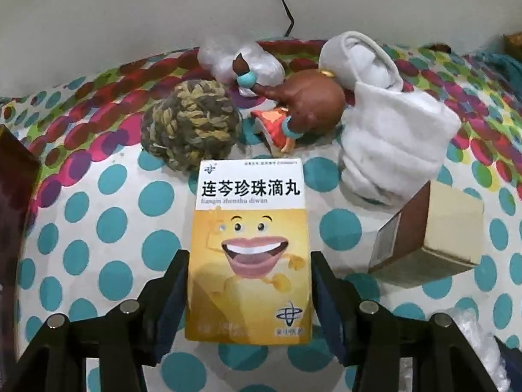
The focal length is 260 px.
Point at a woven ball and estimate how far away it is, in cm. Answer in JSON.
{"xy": [191, 123], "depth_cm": 12.5}
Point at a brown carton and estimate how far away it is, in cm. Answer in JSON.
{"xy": [428, 237], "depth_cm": 6.9}
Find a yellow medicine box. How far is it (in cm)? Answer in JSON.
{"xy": [249, 254], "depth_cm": 10.6}
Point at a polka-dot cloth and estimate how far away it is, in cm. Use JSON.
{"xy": [91, 232], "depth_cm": 14.6}
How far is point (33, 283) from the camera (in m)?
0.13
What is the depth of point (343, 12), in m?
0.20
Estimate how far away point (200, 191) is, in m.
0.12
